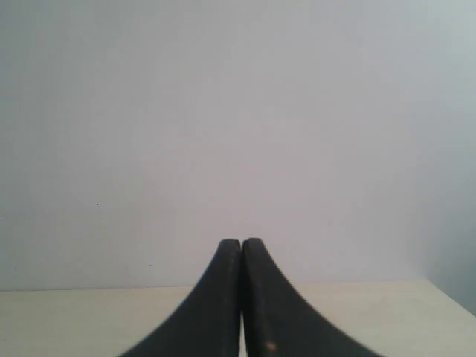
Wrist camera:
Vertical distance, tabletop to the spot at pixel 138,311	0.0 cm
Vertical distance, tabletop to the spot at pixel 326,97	35.7 cm
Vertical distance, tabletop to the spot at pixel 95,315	0.0 cm
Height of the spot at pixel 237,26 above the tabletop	47.7 cm
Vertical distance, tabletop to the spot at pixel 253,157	25.0 cm
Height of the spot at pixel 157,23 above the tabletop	48.2 cm
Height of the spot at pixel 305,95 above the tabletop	36.0 cm
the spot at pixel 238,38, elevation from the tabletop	45.8 cm
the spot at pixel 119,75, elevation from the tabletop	39.5 cm
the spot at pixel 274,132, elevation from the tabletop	29.4 cm
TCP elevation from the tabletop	28.6 cm
